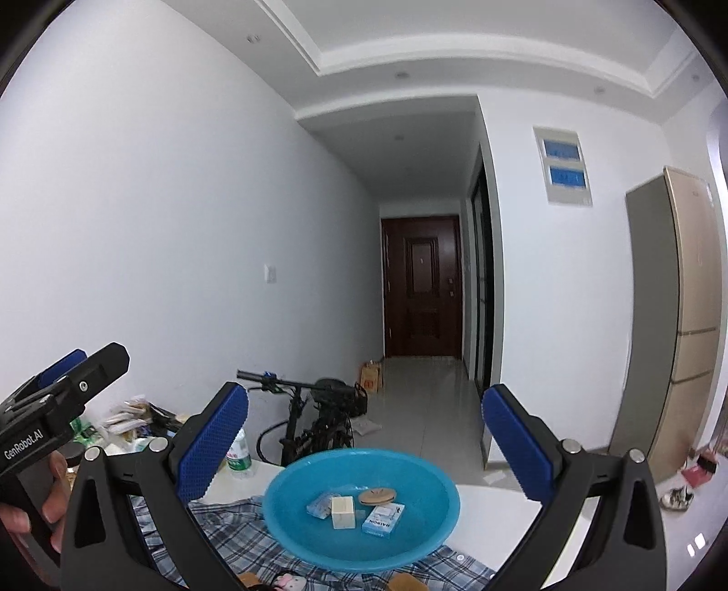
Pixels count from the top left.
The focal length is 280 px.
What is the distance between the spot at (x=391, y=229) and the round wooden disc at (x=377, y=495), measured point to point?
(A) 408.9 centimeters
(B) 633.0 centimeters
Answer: (A) 408.9 centimeters
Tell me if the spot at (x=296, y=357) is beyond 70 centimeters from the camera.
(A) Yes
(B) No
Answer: (A) Yes
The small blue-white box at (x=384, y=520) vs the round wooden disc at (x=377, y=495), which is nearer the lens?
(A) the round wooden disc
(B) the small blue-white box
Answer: (B) the small blue-white box
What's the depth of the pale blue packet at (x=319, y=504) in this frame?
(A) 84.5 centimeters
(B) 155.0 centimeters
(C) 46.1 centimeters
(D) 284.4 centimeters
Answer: (C) 46.1 centimeters
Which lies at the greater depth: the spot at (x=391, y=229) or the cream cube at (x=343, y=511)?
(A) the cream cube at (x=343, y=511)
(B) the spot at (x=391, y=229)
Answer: (B) the spot at (x=391, y=229)
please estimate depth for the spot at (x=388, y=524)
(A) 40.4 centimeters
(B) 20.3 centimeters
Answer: (A) 40.4 centimeters
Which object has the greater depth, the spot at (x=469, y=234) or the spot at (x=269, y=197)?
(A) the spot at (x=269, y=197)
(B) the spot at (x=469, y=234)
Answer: (B) the spot at (x=469, y=234)
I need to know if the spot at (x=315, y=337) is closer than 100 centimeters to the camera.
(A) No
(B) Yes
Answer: (A) No
